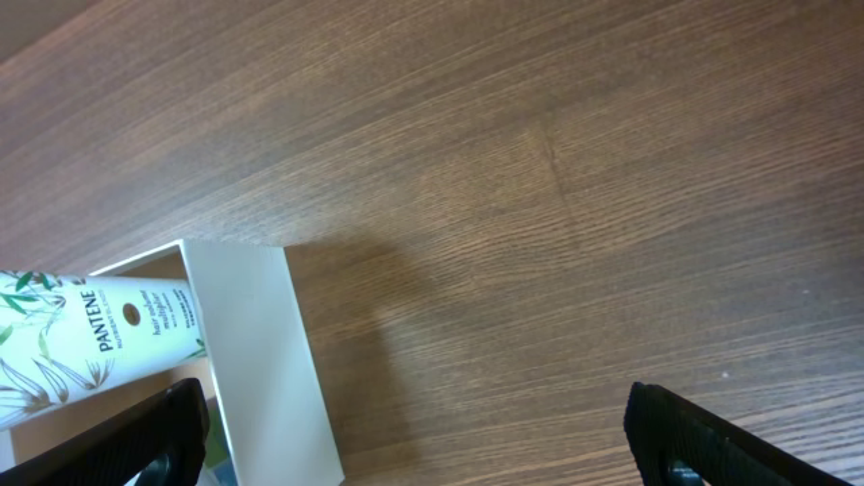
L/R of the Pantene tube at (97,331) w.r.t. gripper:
Left.
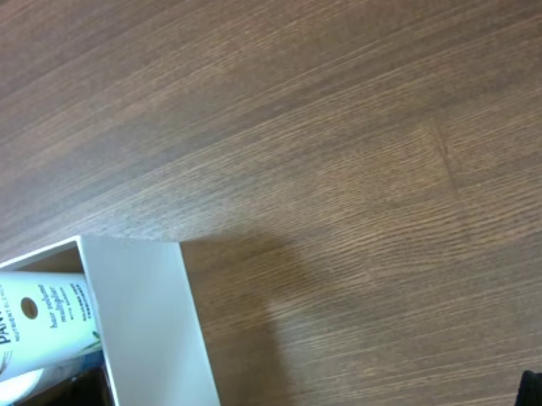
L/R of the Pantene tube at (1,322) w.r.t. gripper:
Left.
